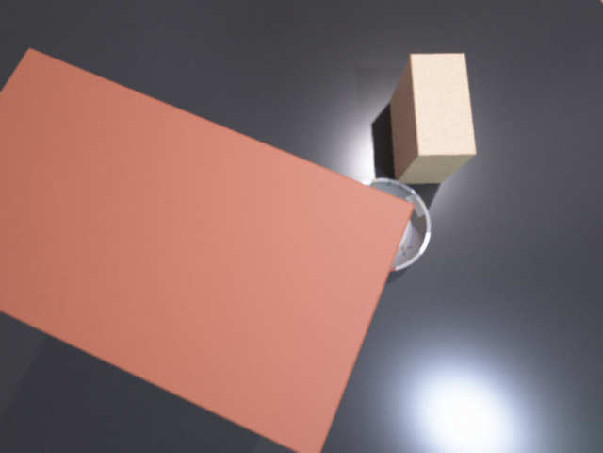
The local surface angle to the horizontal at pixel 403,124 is 90°.
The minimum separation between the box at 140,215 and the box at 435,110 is 4.2 in.
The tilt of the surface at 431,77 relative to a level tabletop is 0°.
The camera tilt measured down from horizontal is 79°.
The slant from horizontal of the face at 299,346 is 0°.
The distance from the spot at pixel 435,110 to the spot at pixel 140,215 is 11.1 in.
